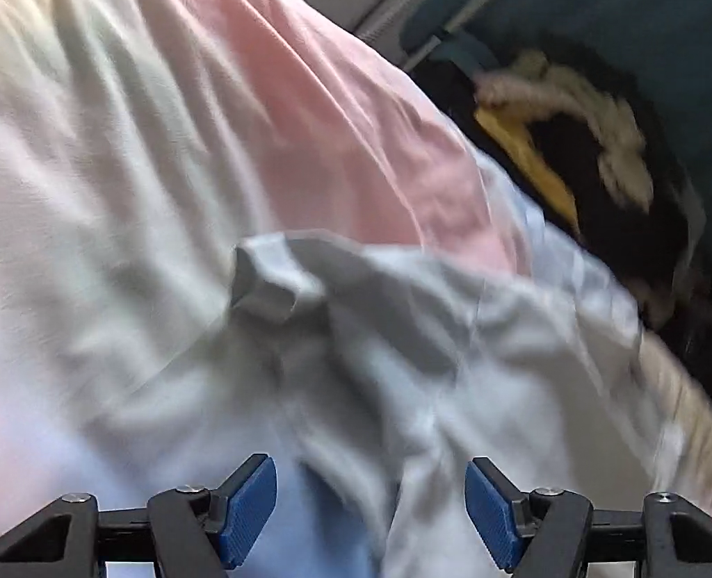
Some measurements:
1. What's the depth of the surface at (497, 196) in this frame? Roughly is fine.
Around 421 millimeters.
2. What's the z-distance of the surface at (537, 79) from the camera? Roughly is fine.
Around 1166 millimeters.
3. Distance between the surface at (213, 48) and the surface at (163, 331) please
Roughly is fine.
Around 171 millimeters.
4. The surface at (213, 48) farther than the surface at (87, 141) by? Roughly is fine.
Around 63 millimeters.
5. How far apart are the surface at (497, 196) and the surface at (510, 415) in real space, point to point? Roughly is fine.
Around 203 millimeters.
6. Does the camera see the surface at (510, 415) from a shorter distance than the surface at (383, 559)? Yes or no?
No.
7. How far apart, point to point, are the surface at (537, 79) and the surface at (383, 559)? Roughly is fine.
Around 1247 millimeters.
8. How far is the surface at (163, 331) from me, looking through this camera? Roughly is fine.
Around 199 millimeters.
